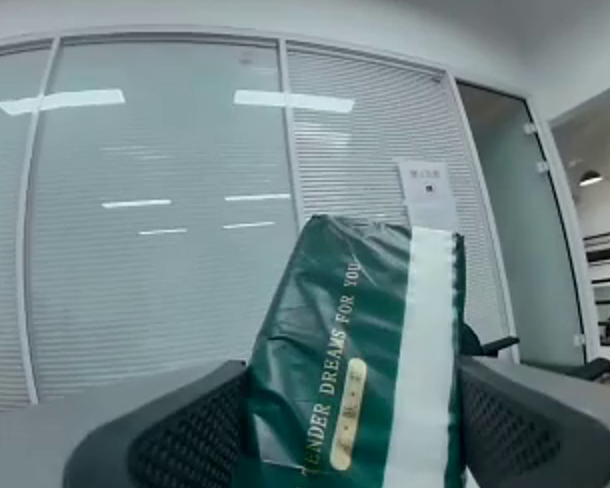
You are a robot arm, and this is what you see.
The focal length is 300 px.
The spot at pixel 303,101 lies at roughly 1.3 m from the camera.
Relative to the camera, the spot at pixel 503,281 sits at a depth of 1.4 m.
The direct distance between the spot at pixel 215,117 and the pack near 347,469 works out to 1.3 m.
The camera's distance to the spot at pixel 503,317 comes out to 1.4 m.
The estimated distance from the spot at pixel 197,239 to the spot at pixel 597,325 is 2.6 m.
Looking at the spot at pixel 197,239 and the pack near 347,469, the camera sits closer to the pack near 347,469.
Depth-wise, of the spot at pixel 313,19 and the spot at pixel 215,117, the nearer is the spot at pixel 215,117.
The spot at pixel 597,325 lies at roughly 1.6 m from the camera.
